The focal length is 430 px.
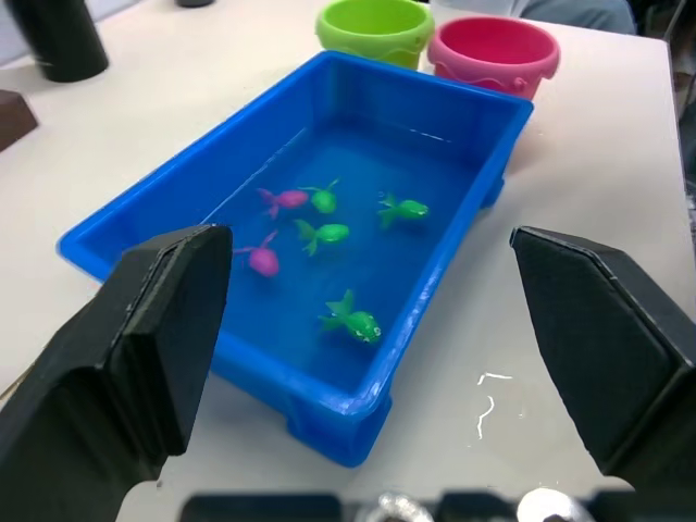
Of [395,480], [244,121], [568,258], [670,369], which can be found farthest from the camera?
[244,121]

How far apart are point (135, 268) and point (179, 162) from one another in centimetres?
22.6

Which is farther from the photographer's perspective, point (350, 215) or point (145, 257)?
point (350, 215)

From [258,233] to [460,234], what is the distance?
14.2 centimetres

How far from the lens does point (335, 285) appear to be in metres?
0.27

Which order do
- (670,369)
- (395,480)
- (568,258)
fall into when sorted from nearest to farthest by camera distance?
1. (670,369)
2. (568,258)
3. (395,480)

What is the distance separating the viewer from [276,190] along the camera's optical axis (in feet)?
1.09

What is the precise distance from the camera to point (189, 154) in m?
0.28

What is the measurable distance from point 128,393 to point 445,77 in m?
0.39

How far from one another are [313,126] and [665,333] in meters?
0.36

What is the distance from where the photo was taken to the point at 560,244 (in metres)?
0.08

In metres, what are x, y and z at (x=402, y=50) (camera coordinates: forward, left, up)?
(0.384, -0.051, 0.194)

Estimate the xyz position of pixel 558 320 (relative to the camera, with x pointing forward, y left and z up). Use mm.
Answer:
(81, -41, -11)

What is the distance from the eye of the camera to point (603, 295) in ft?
0.23

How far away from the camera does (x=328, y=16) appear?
1.355ft

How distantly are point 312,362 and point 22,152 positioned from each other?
1.218ft

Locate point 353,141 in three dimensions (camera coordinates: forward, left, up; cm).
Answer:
(38.3, -0.6, 10.9)

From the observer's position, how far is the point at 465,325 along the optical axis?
25.9 centimetres

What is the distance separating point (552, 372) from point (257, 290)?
0.20 metres

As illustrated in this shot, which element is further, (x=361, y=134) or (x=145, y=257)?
(x=361, y=134)

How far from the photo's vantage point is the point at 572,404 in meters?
0.08

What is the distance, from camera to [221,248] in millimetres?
89

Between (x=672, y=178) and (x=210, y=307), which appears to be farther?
(x=672, y=178)
